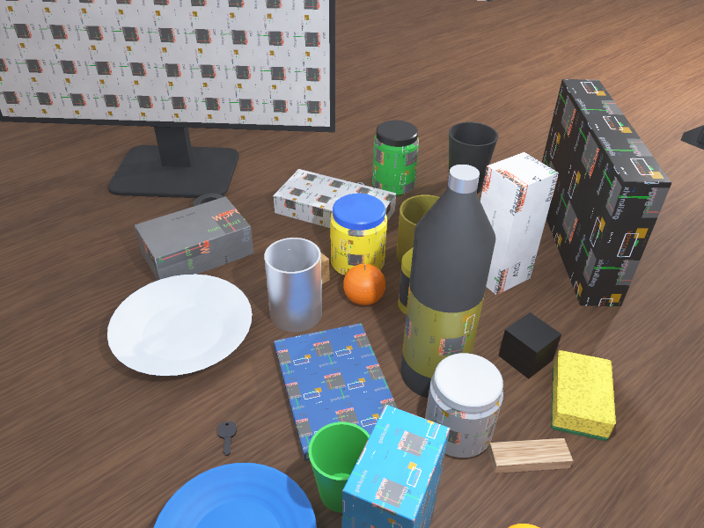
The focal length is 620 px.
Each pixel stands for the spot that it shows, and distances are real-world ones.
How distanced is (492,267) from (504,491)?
1.125 ft

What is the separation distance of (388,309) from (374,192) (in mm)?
255

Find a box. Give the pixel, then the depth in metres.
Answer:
(194,239), 0.948 metres

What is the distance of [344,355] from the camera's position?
832mm

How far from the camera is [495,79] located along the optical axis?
5.078 ft

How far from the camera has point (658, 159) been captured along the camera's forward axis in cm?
126.4

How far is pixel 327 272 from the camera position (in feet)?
3.134

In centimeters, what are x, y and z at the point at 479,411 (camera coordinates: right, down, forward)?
(13.8, 16.0, 67.6)

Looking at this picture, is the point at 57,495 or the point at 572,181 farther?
the point at 572,181

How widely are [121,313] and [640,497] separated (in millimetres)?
698

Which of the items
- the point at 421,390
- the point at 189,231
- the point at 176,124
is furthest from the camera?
the point at 176,124

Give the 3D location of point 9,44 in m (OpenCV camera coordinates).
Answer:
(-0.572, -0.366, 1.041)

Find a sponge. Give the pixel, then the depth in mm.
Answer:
[583, 396], 759 mm

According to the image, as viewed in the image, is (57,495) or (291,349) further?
(291,349)

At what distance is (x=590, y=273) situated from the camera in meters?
0.894

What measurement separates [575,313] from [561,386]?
0.184 m

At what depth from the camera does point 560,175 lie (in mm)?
1031

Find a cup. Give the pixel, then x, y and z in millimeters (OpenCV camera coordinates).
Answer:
[469, 151], at (204, -195, 1083)

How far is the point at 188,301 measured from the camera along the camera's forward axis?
36.24 inches

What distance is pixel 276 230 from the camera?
41.90 inches
